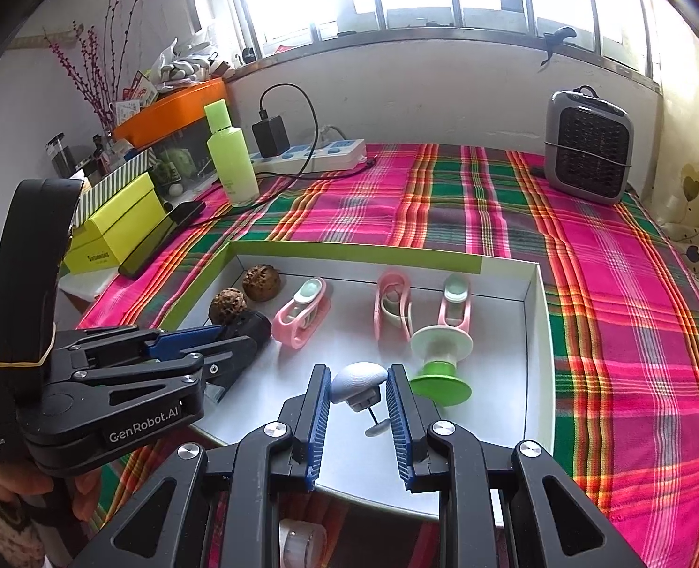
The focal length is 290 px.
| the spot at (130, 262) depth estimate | 33 cm |
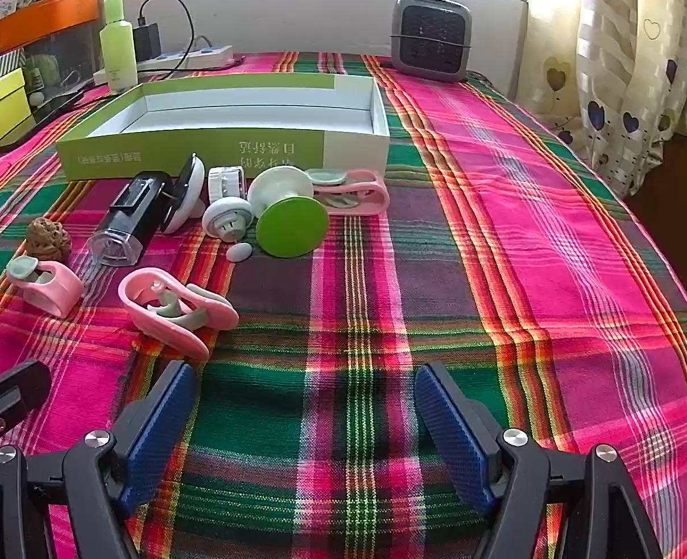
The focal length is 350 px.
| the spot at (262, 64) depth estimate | 47 cm |
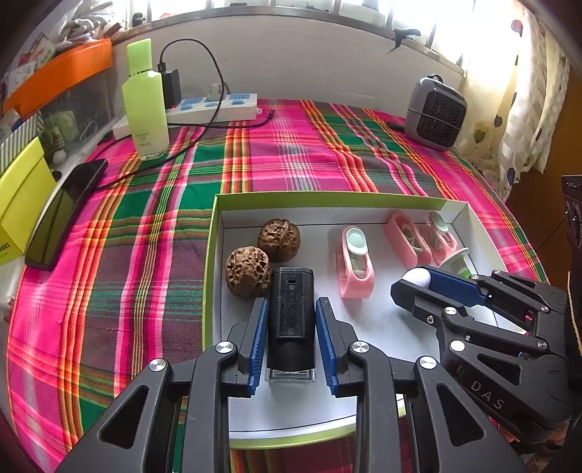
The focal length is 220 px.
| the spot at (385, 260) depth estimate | 17 cm |
